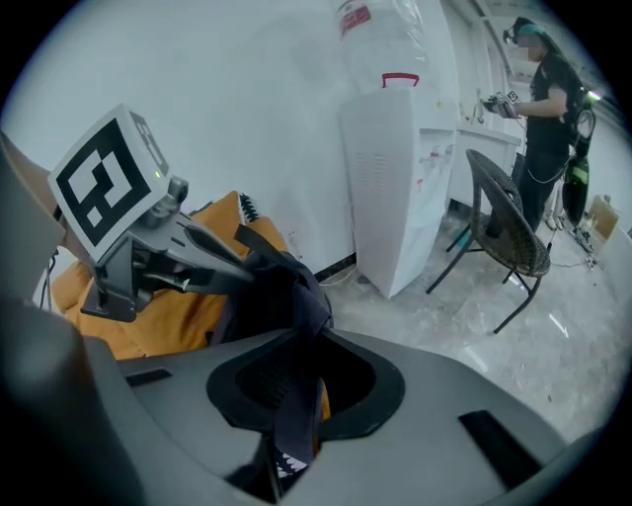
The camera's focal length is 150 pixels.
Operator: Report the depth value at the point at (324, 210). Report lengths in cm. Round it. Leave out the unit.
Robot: 63
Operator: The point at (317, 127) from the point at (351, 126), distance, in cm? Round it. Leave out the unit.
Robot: 12
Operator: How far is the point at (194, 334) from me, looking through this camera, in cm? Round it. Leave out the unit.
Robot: 30
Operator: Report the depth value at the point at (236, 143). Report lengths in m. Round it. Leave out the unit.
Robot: 0.37
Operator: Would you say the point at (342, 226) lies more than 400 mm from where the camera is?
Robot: Yes
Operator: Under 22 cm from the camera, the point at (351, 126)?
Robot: No
